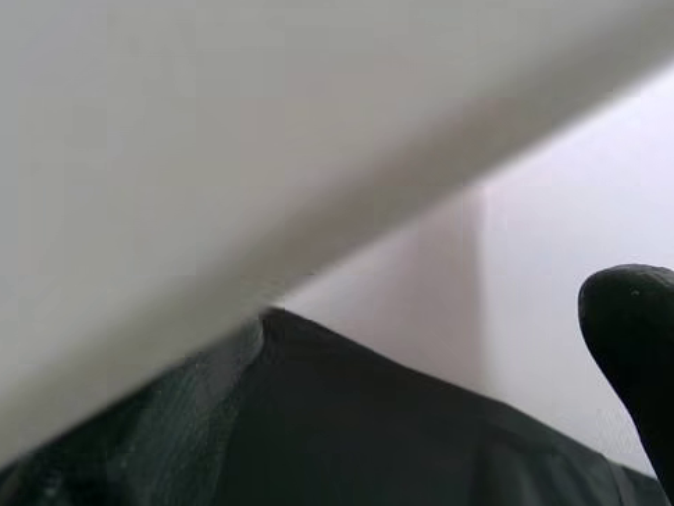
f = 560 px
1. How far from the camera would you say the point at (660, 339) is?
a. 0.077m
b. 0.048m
a
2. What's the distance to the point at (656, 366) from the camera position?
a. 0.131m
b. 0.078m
b
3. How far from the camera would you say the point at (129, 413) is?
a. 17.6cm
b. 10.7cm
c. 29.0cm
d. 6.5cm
d
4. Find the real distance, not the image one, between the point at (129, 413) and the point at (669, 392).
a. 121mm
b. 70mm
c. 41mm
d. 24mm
b
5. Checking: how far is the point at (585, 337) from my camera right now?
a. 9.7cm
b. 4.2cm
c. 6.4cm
a
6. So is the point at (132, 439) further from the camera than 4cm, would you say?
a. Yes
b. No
a
